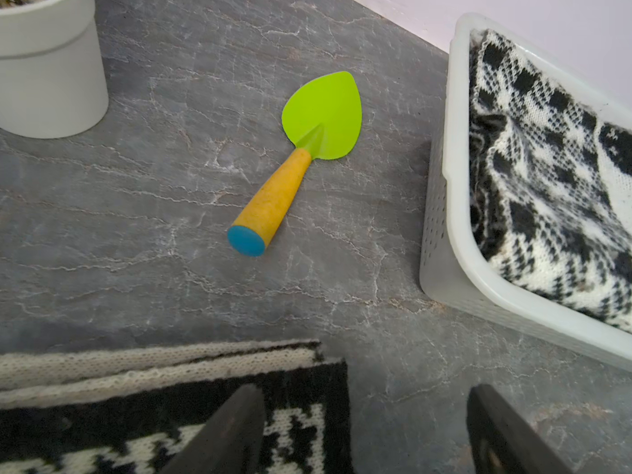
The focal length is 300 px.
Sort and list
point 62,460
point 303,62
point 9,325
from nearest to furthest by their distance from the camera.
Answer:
point 62,460, point 9,325, point 303,62

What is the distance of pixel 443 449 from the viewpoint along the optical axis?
0.20 meters

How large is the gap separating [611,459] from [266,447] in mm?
290

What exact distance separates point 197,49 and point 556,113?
1.081ft

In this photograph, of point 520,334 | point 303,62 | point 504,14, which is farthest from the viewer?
point 504,14

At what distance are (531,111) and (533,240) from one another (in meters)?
0.16

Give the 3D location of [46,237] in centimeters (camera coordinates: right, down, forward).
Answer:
(-15.5, 0.0, 20.2)

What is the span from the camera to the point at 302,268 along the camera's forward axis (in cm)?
22.9

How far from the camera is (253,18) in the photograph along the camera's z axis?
12.98 inches

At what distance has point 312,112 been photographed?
288mm

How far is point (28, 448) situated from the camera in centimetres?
12.9

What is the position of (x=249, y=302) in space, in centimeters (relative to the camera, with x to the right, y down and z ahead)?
(-4.2, 4.1, 21.2)

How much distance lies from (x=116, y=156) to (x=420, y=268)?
23.5 cm

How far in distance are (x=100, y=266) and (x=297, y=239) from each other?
4.74 inches

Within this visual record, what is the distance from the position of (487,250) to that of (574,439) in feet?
0.69

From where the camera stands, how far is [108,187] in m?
0.22

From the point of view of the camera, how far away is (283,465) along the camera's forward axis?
14.5cm

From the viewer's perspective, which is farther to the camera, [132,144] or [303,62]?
[303,62]

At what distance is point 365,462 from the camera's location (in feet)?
0.62

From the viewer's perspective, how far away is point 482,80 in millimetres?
224

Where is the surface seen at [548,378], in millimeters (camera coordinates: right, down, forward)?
(202, 116, 238)

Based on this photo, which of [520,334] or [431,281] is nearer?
[431,281]
